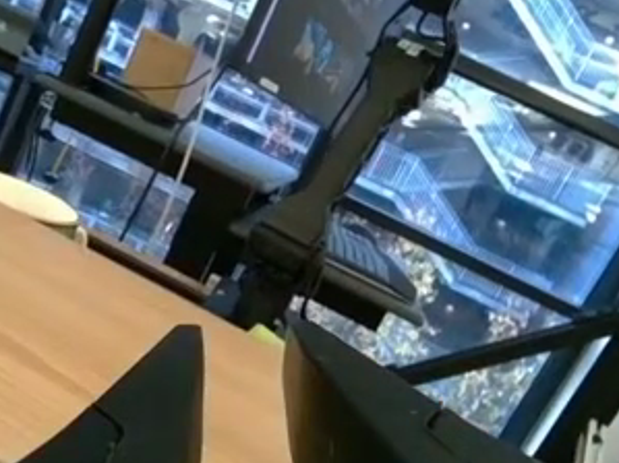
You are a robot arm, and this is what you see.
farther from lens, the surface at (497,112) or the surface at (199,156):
the surface at (497,112)
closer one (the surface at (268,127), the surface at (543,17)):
the surface at (268,127)
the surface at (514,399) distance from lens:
12 feet
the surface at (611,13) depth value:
11 feet
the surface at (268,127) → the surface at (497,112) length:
7 feet
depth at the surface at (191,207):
4 feet
